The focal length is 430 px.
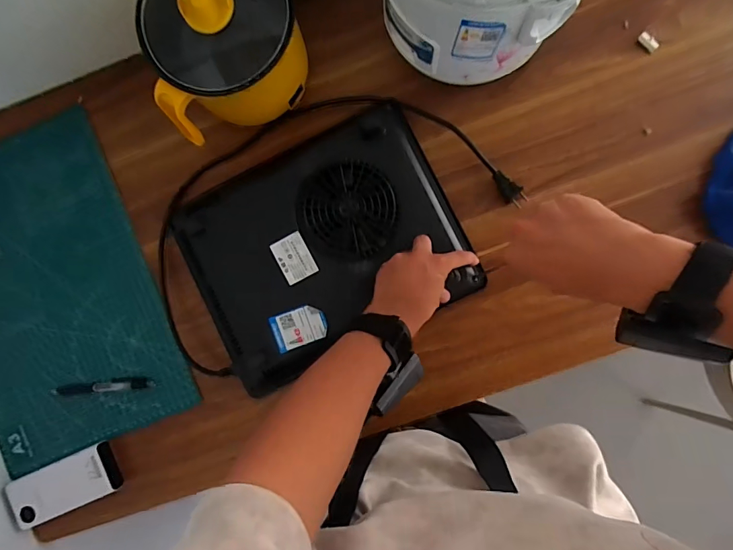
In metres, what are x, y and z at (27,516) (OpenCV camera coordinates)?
(-0.464, 0.331, 0.584)

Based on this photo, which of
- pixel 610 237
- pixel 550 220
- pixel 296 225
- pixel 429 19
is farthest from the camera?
pixel 296 225

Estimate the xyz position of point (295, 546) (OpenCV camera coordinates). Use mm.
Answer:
(-41, 156, 245)

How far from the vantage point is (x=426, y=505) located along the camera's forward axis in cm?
31.6

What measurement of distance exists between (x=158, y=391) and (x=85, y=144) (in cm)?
36.3

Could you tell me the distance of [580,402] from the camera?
1.371 meters

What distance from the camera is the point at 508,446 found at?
19.22 inches

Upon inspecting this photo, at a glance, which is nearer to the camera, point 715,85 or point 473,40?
point 473,40

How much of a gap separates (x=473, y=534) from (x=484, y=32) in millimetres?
441

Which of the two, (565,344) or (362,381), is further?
(565,344)

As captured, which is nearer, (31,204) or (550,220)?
(550,220)

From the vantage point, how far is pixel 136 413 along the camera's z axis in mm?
591

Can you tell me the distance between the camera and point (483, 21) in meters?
0.407

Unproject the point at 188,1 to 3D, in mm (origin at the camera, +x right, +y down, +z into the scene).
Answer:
(-180, -276, 430)

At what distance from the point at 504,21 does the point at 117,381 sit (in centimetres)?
65.6

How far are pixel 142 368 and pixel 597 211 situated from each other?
58.3 centimetres

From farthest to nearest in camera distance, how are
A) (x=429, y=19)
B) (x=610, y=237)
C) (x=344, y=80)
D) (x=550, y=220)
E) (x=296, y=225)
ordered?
(x=344, y=80) > (x=296, y=225) > (x=429, y=19) > (x=550, y=220) > (x=610, y=237)

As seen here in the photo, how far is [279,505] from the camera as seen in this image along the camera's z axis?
243 millimetres

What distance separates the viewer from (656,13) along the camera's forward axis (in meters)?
0.561

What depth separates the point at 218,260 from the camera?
1.704 feet

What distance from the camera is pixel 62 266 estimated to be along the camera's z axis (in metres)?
0.603

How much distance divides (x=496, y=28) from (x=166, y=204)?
47.0 centimetres

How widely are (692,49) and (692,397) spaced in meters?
0.946
